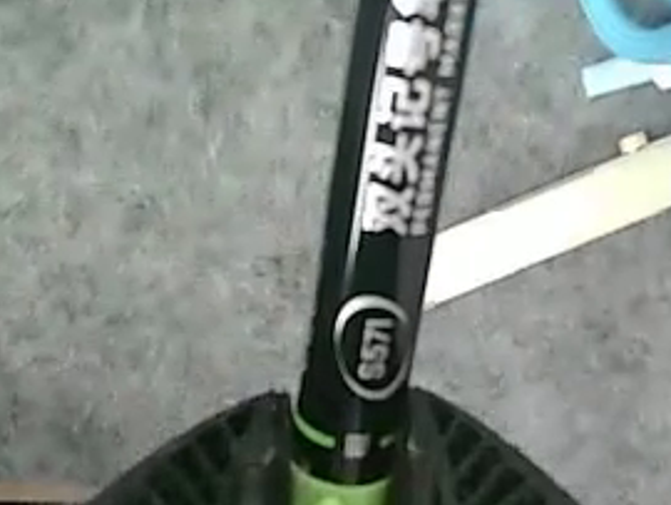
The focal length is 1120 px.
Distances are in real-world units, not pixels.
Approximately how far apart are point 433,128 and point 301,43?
0.099m

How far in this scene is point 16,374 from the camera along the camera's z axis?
0.237 meters

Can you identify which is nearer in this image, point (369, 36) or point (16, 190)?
point (369, 36)

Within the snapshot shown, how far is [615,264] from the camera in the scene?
21.8 centimetres

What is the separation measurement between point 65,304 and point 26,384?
2.1 cm

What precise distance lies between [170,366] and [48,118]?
0.057m

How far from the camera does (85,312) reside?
0.230 metres

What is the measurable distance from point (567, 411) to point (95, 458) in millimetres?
101

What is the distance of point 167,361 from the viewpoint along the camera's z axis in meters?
0.234

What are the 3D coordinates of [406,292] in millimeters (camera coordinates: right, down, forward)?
(7, 4, 116)

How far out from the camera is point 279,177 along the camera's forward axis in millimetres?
215

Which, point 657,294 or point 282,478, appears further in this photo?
point 657,294

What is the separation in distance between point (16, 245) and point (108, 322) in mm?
23

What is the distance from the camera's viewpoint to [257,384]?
0.235 meters

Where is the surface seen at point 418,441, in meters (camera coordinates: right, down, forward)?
(0.009, 0.020, 0.121)

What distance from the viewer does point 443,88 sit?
4.26 inches

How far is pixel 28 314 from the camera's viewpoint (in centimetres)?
23.1

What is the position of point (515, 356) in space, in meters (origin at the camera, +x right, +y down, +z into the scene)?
(0.037, 0.021, 0.228)

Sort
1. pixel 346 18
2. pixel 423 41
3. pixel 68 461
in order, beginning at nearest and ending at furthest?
pixel 423 41 → pixel 346 18 → pixel 68 461

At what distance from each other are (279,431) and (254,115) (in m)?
0.099

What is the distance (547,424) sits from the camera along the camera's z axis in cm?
23.4

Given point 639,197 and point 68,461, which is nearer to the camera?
point 639,197

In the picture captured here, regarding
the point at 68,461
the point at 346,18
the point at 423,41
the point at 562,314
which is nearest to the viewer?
the point at 423,41
